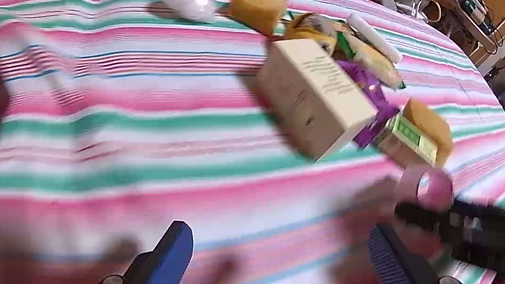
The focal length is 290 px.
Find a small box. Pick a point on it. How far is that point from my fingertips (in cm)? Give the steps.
Where the fingertips would meet: at (279, 221), depth ≈ 13.1 cm
Small box: at (321, 108), depth ≈ 21.9 cm
Ahead = object depth - fingertip depth = 21.9 - 13.1 = 8.8 cm
Right of the fingertips ≈ 3.3 cm
Down from the fingertips ≈ -6.3 cm
Straight-line distance = sqrt(ahead^2 + right^2 + down^2) = sqrt(8.8^2 + 3.3^2 + (-6.3)^2) = 11.3 cm
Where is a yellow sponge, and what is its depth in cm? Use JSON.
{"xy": [256, 7], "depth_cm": 29.6}
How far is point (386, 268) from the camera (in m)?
0.094
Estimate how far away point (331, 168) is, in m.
0.247
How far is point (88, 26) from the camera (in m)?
0.232
